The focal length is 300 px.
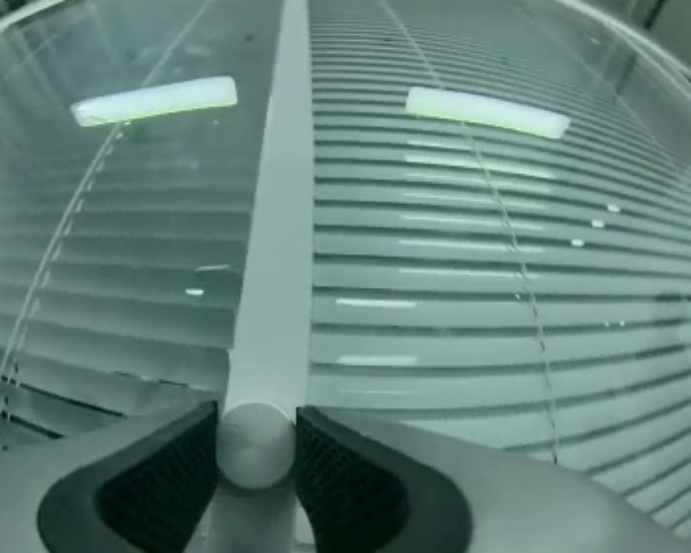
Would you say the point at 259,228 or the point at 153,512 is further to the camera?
the point at 259,228

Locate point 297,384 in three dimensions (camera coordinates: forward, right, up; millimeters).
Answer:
(114, -18, -43)

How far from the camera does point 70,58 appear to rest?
0.892 ft

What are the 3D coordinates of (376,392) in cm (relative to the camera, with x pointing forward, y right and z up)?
(13.8, 1.6, -5.3)

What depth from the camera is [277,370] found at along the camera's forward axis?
0.11 metres

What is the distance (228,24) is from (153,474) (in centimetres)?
51.2

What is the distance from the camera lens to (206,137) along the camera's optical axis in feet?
0.68

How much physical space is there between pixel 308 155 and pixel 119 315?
0.14 metres

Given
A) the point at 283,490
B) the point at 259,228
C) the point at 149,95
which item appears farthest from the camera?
the point at 149,95

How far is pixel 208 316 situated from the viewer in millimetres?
146

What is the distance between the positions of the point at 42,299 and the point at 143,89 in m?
0.25

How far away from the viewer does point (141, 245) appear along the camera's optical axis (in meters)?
0.16

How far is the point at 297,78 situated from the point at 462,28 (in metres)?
0.38

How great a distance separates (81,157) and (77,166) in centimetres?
1.3

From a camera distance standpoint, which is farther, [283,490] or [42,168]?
[42,168]

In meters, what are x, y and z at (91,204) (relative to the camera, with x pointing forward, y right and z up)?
(0.164, -0.186, 0.054)

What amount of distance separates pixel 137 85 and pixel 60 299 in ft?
0.87

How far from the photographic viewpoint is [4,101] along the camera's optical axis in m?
0.21

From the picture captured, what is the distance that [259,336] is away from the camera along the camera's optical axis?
0.12 m

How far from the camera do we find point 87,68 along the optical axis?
0.843 feet

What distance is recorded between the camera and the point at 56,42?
0.31 m

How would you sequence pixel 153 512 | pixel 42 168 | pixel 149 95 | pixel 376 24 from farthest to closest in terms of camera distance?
pixel 376 24 > pixel 149 95 > pixel 42 168 > pixel 153 512

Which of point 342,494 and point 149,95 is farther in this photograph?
point 149,95
